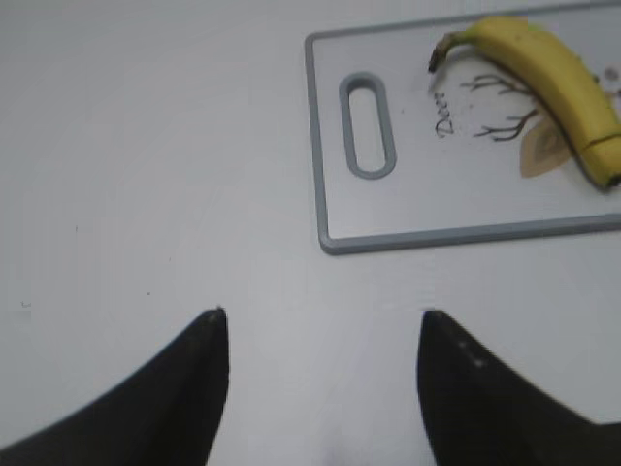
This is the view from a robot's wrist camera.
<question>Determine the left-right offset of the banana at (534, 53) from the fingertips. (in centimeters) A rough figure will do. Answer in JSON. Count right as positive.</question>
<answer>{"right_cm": 18}</answer>
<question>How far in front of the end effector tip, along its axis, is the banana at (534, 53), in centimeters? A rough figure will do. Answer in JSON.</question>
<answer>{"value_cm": 31}</answer>
